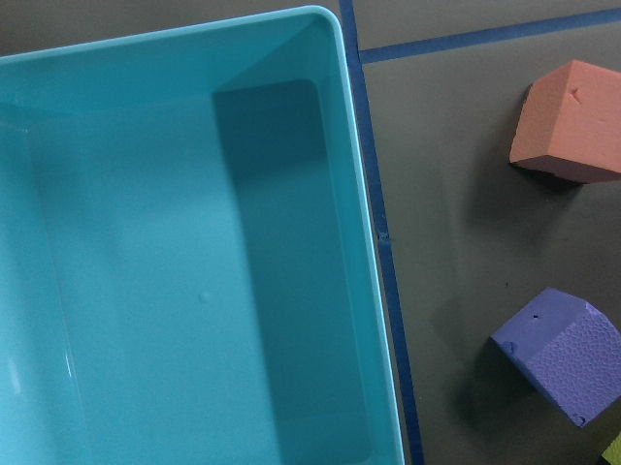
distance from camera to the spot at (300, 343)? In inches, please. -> 13.8
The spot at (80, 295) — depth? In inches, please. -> 13.7
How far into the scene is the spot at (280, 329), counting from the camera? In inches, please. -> 13.8
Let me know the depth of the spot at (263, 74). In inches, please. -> 12.3
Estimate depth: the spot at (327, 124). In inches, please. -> 13.0
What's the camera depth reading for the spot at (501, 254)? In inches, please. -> 13.7
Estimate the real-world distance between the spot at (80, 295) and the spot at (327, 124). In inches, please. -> 9.0
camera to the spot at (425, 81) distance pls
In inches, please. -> 13.2
